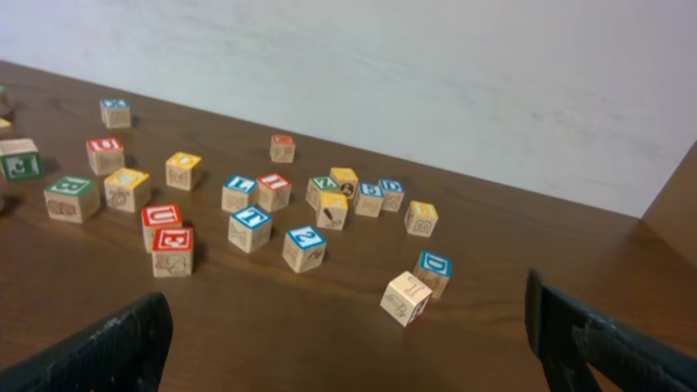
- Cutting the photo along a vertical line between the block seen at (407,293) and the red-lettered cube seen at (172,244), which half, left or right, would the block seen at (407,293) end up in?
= right
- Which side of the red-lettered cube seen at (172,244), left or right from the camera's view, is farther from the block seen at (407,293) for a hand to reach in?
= left
